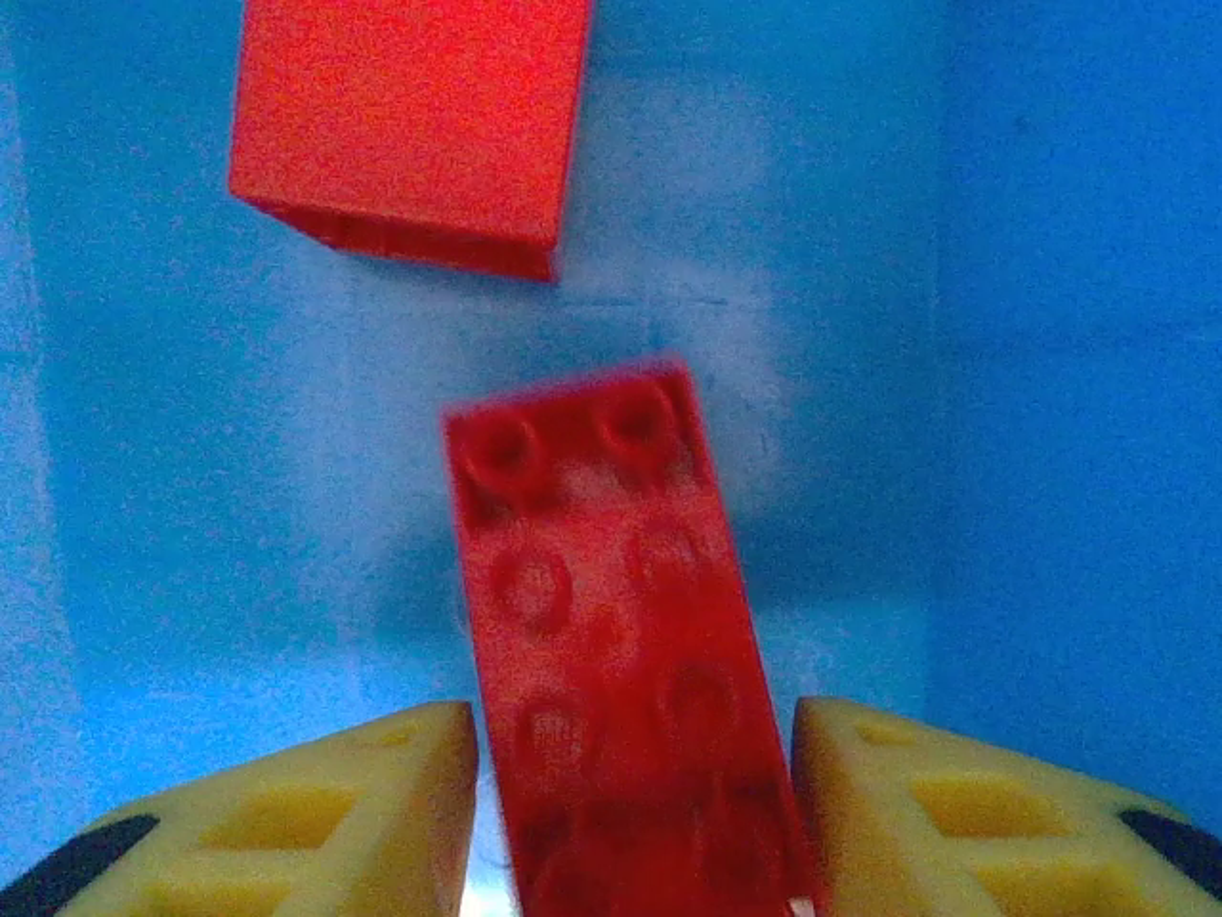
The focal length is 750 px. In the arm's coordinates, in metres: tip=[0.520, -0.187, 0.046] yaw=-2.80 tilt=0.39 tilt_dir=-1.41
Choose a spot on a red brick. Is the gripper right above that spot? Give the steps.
Red brick: at (608, 633)
Spot straight below the gripper: (630, 741)
Offset right in the picture ≈ -0.003 m
Offset up in the picture ≈ 0.018 m
Picture right, in the arm's axes = (cos(yaw), sin(yaw)) = (cos(-2.80), sin(-2.80)) = (-0.942, -0.335)
Picture up, in the arm's axes = (-sin(yaw), cos(yaw)) = (0.335, -0.942)
Move = offset right × picture right + offset up × picture up = -0.003 × (-0.942, -0.335) + 0.018 × (0.335, -0.942) = (0.009, -0.016) m
Goal = tip + move = (0.520, -0.187) + (0.009, -0.016) = (0.529, -0.203) m
Distance to move = √(0.009² + (-0.016)²) = 0.018 m
Lined up (within 0.02 m)? 0.018 < 0.02, so yes
